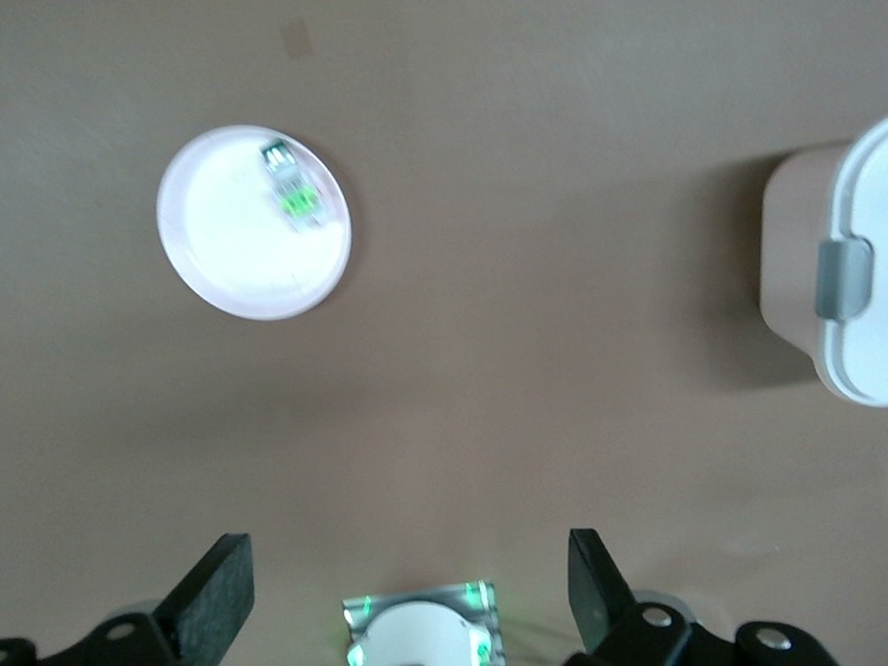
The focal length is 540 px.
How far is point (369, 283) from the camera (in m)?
0.563
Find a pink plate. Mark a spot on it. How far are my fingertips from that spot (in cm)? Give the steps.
Where the fingertips would meet: pixel (414, 542), depth ≈ 16.4 cm
Pink plate: pixel (236, 265), depth ≈ 55.0 cm
Forward = object depth - fingertip depth = 55.0 - 16.4 = 38.6 cm
Right of the fingertips ≈ -20.7 cm
Down from the fingertips ≈ -13.8 cm
Distance = √(forward² + right² + down²) = √(38.6² + (-20.7)² + (-13.8)²) = 45.9 cm
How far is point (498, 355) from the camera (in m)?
0.593
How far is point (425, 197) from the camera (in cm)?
53.8
